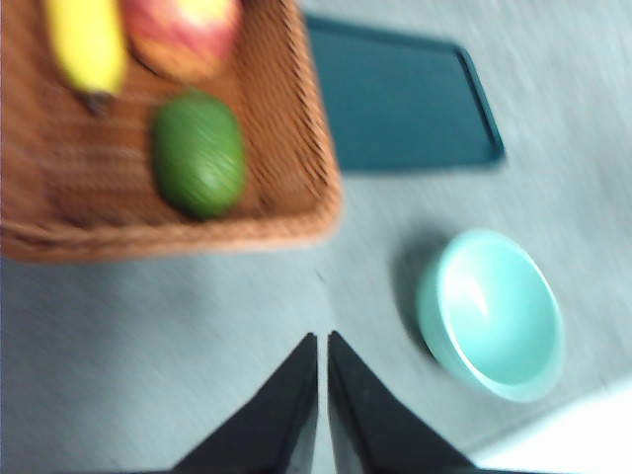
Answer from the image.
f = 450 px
Check whether the end effector's approach axis comes within 5 centimetres of the dark green avocado. Reply YES or NO.
NO
The yellow banana: left or right of the hand?
left
fingers -> the red-orange apple: lateral, vertical, depth?
left by 8.5 centimetres / up by 9.1 centimetres / forward by 19.6 centimetres
Gripper needs to go left or right to reach the wicker basket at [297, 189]?
left
how far ahead along the gripper direction is the yellow banana
17.3 centimetres
In the wrist-mounted camera's frame, is an up or a down shift needed to point at the yellow banana?
up
